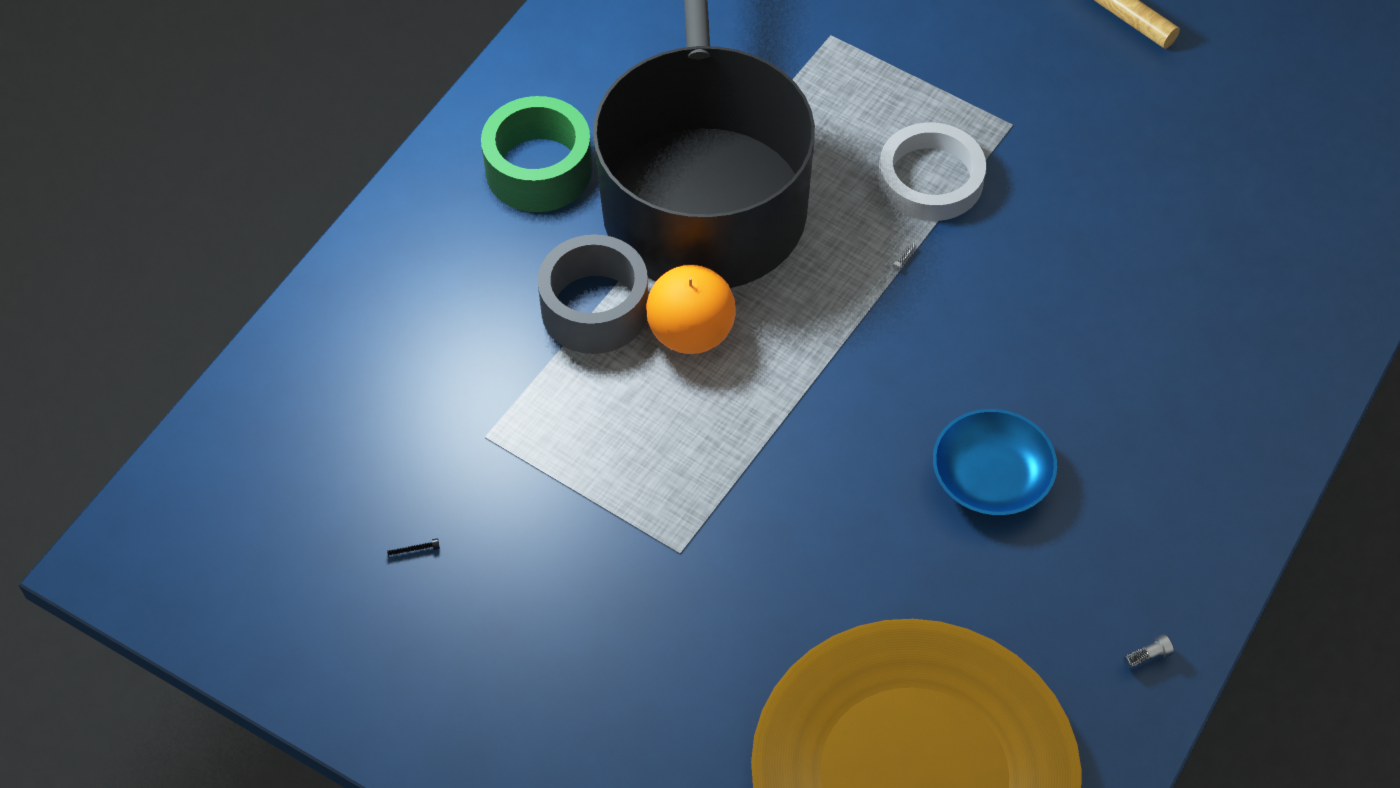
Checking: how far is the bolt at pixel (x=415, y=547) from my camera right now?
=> 6.0ft
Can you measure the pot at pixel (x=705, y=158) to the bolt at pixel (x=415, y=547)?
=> 1.6ft
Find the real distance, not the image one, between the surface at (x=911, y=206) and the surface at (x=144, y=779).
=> 3.5ft
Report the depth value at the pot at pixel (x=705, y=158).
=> 6.8ft
